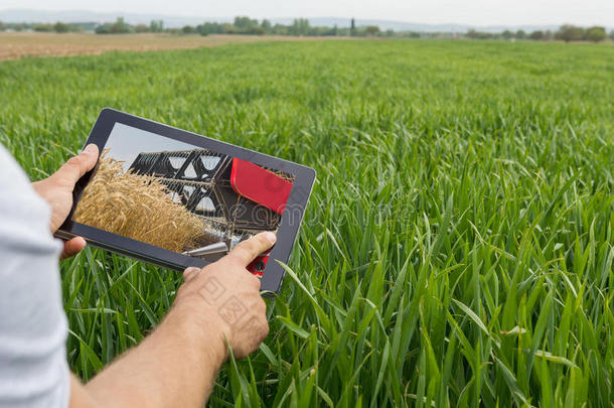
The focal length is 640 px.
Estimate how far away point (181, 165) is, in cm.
72.8
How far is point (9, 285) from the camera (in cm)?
36.5
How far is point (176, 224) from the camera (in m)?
0.70
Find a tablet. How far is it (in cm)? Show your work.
Position in the image: (185, 196)
Edge pixels: (79, 180), (302, 217)
Span in pixels = √((302 - 79)² + (217 - 180)²) = 226 px
Actual span ≈ 25.5 cm
Depth = focal length · actual span / span in pixels = 640 · 25.5 / 226 = 72.2 cm
